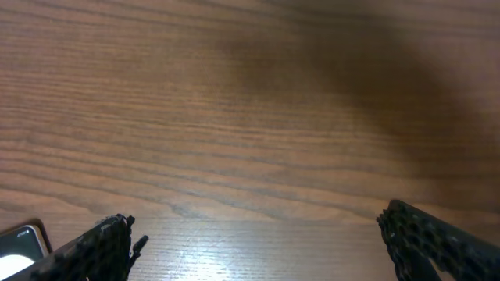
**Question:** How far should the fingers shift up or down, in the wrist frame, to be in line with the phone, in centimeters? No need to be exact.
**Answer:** 12 centimeters down

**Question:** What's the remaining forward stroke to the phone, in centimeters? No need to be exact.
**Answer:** 10 centimeters

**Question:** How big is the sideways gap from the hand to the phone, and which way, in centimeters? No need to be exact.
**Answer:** 21 centimeters to the left

